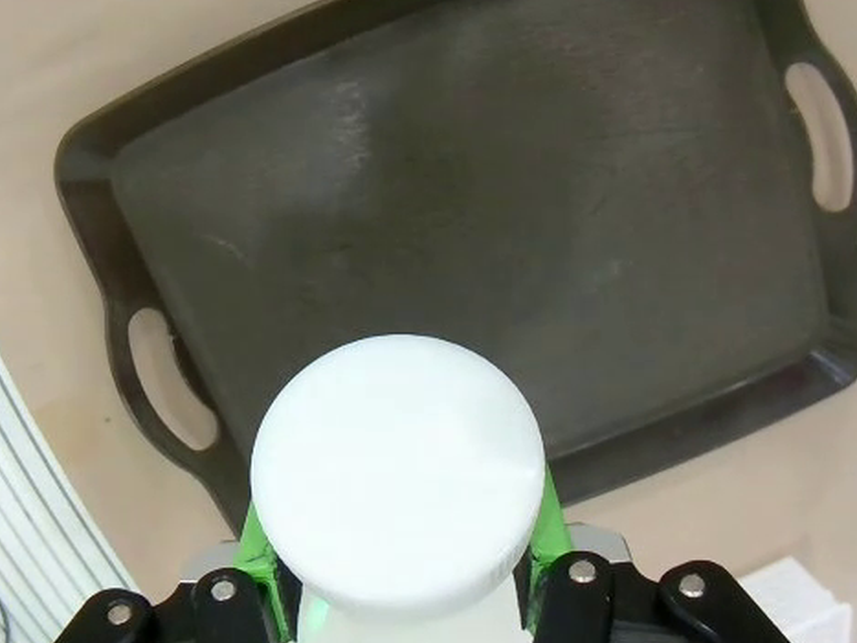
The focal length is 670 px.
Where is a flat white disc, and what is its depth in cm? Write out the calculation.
Position in the image: (399, 469)
Edges: (251, 459), (543, 495)
Size in pixels = √((543 - 251)² + (495 - 459)²) = 294 px
Real size ≈ 5.0 cm
Depth = focal length · real size / size in pixels = 670 · 5.0 / 294 = 11.4 cm
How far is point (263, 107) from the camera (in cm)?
31.1
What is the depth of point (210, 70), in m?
0.288
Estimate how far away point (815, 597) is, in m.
0.347
